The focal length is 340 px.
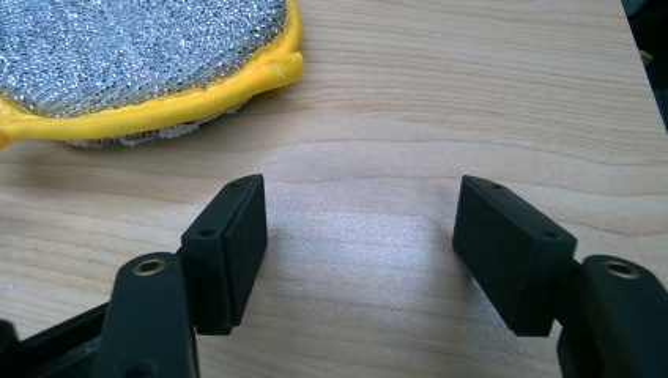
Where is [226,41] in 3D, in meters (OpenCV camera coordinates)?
(-0.036, -0.049, 0.114)

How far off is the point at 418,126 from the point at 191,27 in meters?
0.088

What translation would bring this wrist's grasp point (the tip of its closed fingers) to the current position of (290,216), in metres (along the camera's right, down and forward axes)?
(-0.023, 0.003, 0.001)

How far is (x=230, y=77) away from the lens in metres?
0.111

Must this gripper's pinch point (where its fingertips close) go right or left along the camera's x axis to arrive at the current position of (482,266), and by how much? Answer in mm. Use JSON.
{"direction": "right", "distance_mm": 27}

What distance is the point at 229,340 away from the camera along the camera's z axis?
0.096 meters

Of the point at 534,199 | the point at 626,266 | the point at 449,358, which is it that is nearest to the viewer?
the point at 626,266

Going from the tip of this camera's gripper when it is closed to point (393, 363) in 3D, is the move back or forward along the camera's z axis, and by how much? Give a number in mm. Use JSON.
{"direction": "back", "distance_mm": 19}

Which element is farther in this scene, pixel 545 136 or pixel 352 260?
pixel 545 136

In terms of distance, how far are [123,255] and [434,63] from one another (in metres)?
0.138

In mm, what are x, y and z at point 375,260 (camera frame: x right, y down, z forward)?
(13, 22, 107)

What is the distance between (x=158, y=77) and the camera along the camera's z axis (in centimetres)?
10.5

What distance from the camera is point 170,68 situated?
0.107 meters

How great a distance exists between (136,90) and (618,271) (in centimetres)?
12.8

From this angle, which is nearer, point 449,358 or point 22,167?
point 449,358

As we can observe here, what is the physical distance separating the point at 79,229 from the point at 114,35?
65mm

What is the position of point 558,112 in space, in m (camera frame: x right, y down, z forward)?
(0.090, -0.030, 0.136)

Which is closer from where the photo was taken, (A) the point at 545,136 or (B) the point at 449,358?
(B) the point at 449,358

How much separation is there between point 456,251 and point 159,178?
10.2cm

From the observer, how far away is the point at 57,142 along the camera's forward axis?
4.93 inches

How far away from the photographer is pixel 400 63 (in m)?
0.147

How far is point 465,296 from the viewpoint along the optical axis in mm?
102

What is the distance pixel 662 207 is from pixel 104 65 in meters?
0.191

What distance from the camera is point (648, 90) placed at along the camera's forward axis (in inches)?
5.63

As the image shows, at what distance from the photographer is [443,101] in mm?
138

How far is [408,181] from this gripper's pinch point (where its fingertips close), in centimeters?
2.1

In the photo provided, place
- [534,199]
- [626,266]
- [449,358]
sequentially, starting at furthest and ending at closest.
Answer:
[534,199] > [449,358] > [626,266]
